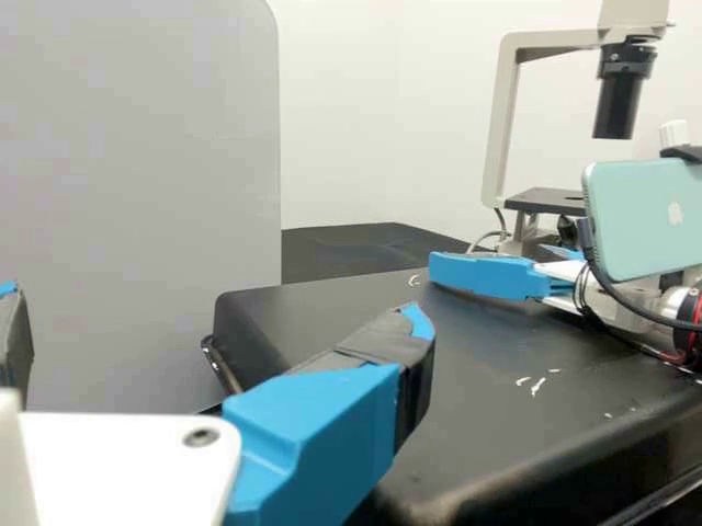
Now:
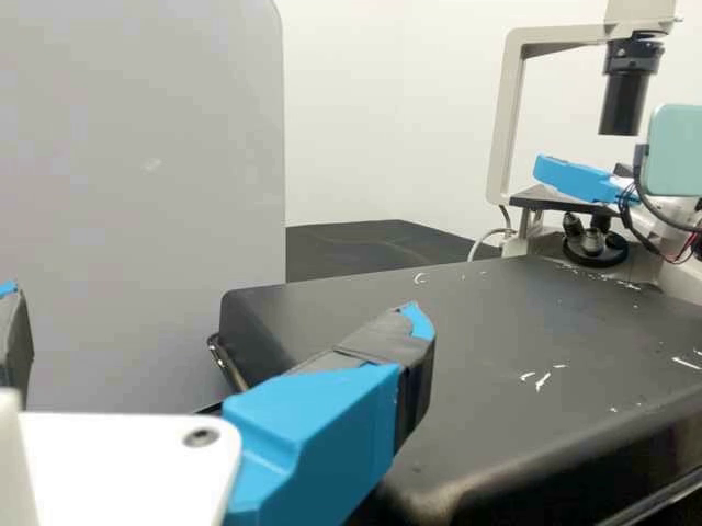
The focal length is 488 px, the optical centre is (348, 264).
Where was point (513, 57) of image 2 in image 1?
[508, 61]
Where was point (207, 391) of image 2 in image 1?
[202, 393]
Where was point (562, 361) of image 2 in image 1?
[557, 365]
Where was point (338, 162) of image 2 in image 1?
[333, 163]
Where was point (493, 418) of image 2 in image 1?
[488, 423]
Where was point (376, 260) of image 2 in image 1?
[371, 261]
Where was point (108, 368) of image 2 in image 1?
[101, 371]
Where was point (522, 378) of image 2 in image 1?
[518, 383]
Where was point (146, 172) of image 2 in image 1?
[141, 174]
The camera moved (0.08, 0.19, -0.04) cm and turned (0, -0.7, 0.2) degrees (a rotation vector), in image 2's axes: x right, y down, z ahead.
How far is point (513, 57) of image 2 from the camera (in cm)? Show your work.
In image 1: (508, 61)
Lens distortion: small
Without the rotation = (508, 61) rotated by (0, 0.7, -0.2) degrees = (514, 60)
Shift in y = 60 - 57 = 3 px, too small to triangulate
Estimated depth ~ 50.1 cm
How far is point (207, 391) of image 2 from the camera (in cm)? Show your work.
In image 1: (202, 393)
Lens distortion: small
Without the rotation = (202, 393) rotated by (0, 0.7, -0.2) degrees = (209, 393)
Shift in x = 209 - 207 = 2 px, too small to triangulate
Estimated depth ~ 35.3 cm
